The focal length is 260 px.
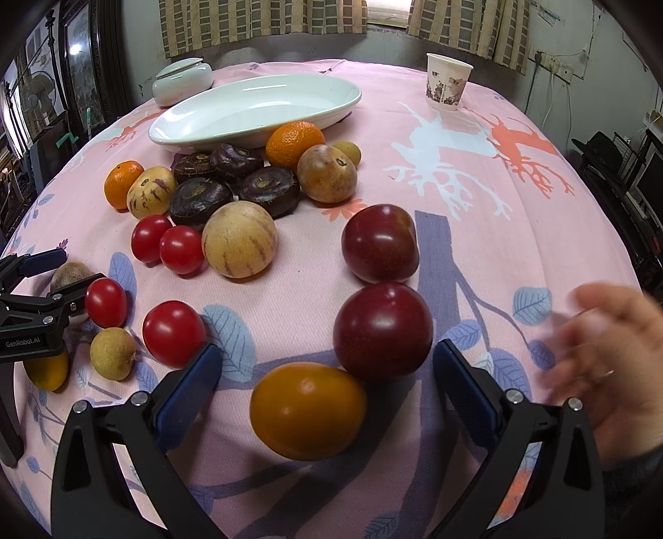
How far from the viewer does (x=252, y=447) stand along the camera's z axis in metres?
0.085

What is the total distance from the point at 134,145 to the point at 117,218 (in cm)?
19.3

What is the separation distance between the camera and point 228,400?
0.097 metres

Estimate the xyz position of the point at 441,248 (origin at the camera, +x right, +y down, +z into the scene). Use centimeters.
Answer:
(6.9, -1.3, 14.5)

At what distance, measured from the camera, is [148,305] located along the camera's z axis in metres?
0.124

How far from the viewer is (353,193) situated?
0.175 m

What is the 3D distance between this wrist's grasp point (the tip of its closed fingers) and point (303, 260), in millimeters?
47

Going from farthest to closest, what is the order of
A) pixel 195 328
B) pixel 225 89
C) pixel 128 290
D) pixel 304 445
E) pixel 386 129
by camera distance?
pixel 225 89
pixel 386 129
pixel 128 290
pixel 195 328
pixel 304 445

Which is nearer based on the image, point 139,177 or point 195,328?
point 195,328

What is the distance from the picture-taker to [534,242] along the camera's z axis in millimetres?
145

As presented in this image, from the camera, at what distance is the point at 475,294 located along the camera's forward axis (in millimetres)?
126

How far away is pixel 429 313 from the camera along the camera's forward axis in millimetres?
90

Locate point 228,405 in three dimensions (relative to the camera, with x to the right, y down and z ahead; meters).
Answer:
(-0.045, 0.060, 0.096)

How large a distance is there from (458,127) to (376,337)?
12.01 inches

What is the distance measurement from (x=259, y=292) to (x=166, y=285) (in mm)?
61

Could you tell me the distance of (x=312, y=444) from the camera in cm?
6.7

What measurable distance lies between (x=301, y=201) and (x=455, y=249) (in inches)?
4.24

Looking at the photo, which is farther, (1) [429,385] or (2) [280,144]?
(2) [280,144]

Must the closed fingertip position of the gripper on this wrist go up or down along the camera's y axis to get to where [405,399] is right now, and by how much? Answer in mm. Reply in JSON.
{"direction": "down", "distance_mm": 20}

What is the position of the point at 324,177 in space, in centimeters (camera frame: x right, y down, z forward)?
(-0.2, -5.7, 15.0)

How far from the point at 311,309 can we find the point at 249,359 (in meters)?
0.039

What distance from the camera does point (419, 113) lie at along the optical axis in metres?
0.277

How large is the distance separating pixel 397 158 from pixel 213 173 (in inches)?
6.10

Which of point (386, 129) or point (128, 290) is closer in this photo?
point (128, 290)

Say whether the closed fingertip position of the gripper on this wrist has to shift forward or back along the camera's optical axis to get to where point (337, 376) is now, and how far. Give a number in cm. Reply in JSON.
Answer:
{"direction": "back", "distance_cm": 4.9}

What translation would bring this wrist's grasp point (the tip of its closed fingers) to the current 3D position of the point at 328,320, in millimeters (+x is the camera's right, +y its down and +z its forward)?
(-1, -13, -7)

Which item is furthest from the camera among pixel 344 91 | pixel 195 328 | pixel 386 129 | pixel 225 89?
pixel 225 89
